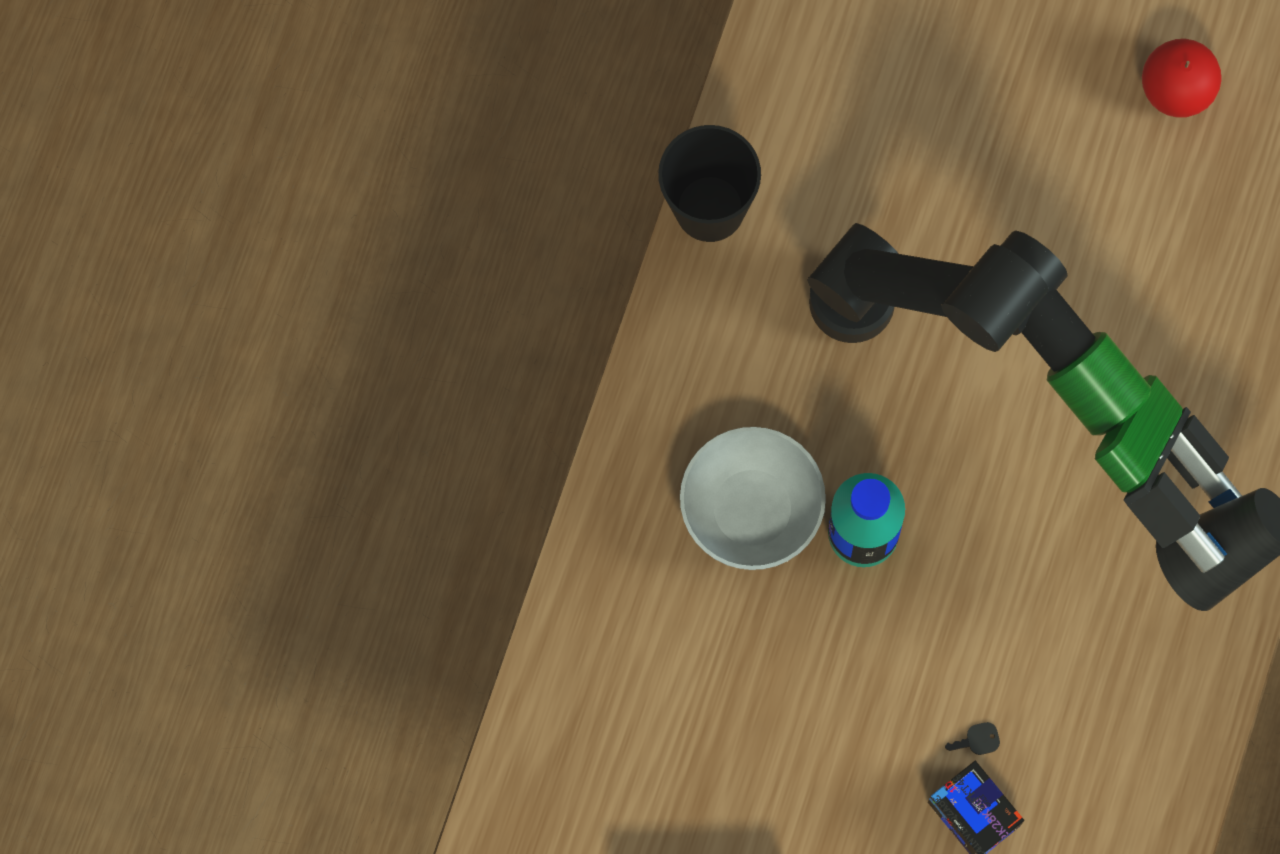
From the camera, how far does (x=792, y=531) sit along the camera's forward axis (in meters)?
2.751

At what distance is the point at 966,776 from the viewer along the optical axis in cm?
266.8

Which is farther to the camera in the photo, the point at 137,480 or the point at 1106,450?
the point at 137,480

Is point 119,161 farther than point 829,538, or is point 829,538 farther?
point 119,161

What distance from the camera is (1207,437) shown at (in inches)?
103.14

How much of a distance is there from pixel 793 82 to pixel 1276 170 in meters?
0.405

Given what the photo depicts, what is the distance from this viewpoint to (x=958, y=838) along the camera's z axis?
269.3 centimetres

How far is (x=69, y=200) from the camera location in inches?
138.11

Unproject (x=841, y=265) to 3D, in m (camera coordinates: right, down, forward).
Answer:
(0.159, -0.127, 2.689)

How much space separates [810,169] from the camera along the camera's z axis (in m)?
2.829

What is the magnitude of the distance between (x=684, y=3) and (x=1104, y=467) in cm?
115.2

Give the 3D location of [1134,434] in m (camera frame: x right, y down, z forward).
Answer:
(0.369, 0.006, 2.546)

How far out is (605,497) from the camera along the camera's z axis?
2771mm

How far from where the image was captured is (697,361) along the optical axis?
2.794 metres

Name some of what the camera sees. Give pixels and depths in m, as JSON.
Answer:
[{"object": "bowl", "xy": [752, 498], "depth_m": 2.764}]

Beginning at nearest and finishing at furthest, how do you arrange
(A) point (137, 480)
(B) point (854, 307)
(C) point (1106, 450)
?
(C) point (1106, 450) → (B) point (854, 307) → (A) point (137, 480)

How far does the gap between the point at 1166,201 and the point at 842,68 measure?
0.952ft

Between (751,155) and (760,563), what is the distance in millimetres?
327
